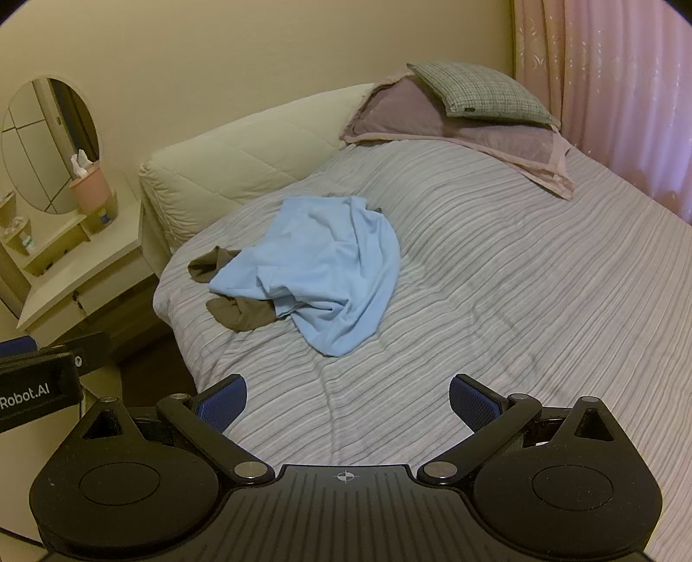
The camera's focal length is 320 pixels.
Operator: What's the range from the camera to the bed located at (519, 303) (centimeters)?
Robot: 56.4 centimeters
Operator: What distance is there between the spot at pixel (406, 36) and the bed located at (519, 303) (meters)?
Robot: 1.216 meters
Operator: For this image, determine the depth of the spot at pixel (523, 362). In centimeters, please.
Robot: 48.8 centimeters
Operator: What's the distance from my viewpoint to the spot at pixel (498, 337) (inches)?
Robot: 20.9 inches
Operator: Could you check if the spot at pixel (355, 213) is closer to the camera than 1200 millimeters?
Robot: yes
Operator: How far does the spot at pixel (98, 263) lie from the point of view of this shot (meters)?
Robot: 0.739 meters
